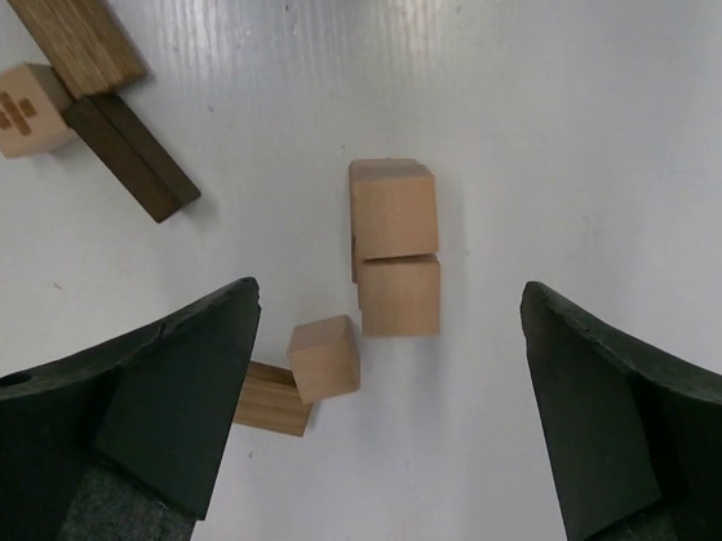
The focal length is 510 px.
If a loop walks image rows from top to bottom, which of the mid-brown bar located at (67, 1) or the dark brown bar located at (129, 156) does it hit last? the dark brown bar
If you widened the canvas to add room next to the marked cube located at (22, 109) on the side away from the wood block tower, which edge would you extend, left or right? left
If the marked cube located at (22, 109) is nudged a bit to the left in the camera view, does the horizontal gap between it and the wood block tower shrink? no
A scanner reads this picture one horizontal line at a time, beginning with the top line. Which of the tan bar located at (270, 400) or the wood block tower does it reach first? the wood block tower
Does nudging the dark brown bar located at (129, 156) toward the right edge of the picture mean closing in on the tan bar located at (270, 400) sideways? yes
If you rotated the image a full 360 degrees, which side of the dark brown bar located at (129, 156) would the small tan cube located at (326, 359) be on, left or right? right
